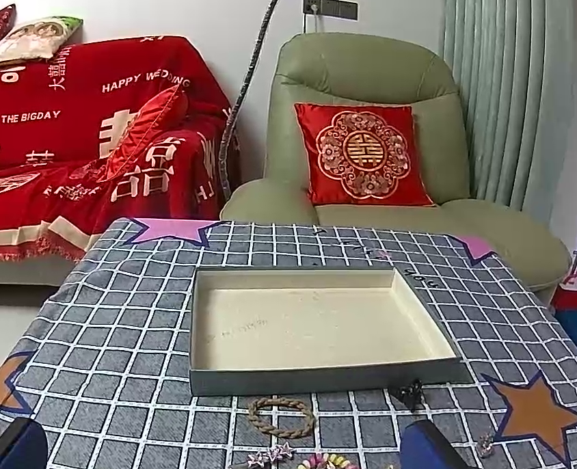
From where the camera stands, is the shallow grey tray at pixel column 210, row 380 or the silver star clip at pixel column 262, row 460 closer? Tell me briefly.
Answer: The silver star clip, it seems.
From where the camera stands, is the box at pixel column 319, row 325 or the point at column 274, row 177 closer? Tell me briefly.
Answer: The box at pixel column 319, row 325, it seems.
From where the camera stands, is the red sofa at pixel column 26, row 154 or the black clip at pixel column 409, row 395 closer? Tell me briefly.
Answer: The black clip, it seems.
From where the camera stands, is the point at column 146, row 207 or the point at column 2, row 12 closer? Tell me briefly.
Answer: The point at column 146, row 207, it seems.
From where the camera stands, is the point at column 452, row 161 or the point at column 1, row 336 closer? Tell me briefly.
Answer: The point at column 1, row 336, it seems.
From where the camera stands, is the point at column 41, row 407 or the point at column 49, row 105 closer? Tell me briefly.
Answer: The point at column 41, row 407, it seems.
